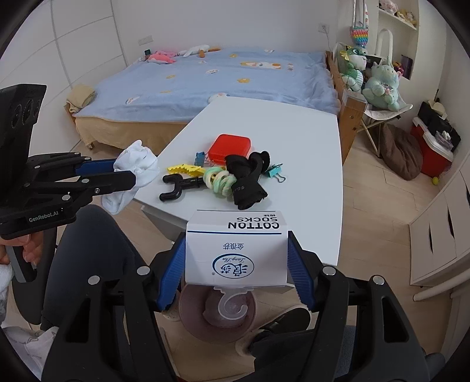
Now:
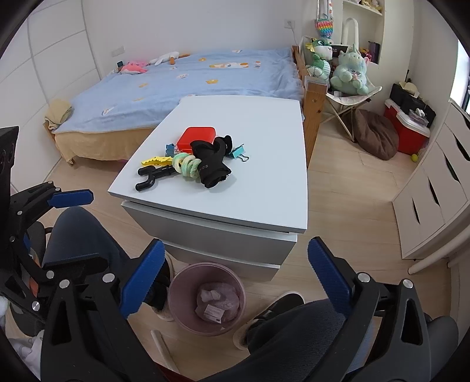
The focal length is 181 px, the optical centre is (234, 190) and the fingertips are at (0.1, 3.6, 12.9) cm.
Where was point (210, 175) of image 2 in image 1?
[246, 199]
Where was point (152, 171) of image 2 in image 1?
[180, 182]
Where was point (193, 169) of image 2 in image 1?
[226, 187]
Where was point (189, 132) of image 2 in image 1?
[222, 140]
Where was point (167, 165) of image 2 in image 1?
[196, 177]
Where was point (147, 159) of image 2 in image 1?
[173, 166]
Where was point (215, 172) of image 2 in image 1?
[252, 196]
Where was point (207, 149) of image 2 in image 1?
[243, 165]
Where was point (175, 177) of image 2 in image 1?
[204, 190]
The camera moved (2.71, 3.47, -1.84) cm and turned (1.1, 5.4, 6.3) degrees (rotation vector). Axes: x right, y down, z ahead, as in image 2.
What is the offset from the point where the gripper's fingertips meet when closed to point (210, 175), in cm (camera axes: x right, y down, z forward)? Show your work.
In image 1: (246, 199)
Lens distortion: small
With the camera's turn undone = (246, 199) rotated by (-1.1, -5.4, -6.3) degrees = (230, 202)
Parallax in y = 202 - 175 = 27 px
Pixels from centre = 202 - 190 = 12 px
Depth = (focal length * move down - pixels from centre * move ahead) / parallax = (181 * 3.47 - 12 * (-1.84)) / 27 = (628.07 - (-22.08)) / 27 = 650.15 / 27 = 24.1 cm
Right of the camera = (x - centre x) * depth / focal length = (210 - 234) * 24.1 / 181 = -3.2 cm
Down from the camera = (y - centre y) * depth / focal length = (175 - 190) * 24.1 / 181 = -2.0 cm
Offset = (right, down, depth) - fingertips = (-3.2, -2.0, 24.1) - (0.1, 3.6, 12.9) = (-3.3, -5.6, 11.2) cm
Is that point where the fingertips would close? no
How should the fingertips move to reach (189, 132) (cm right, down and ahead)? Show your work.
In image 1: (222, 140)
Lens distortion: too large to triangulate
Depth by eye ≈ 33.4 cm
Right of the camera ≈ -8.9 cm
Down from the camera ≈ -11.4 cm
Offset = (right, down, depth) - fingertips = (-8.9, -11.4, 33.4) - (0.1, 3.6, 12.9) = (-9.0, -15.0, 20.5) cm
Is that point where the fingertips would close? no
